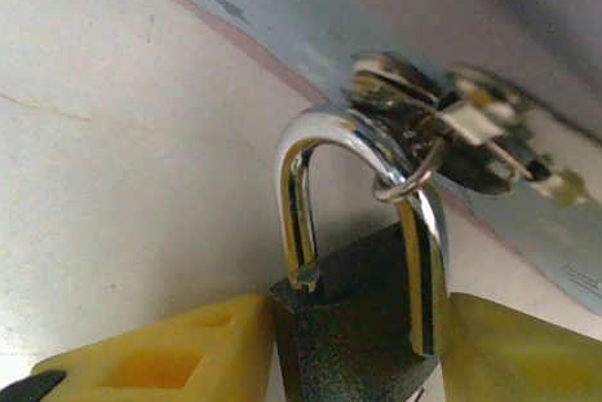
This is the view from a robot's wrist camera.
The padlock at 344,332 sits 1.9 centimeters from the gripper's fingertips.
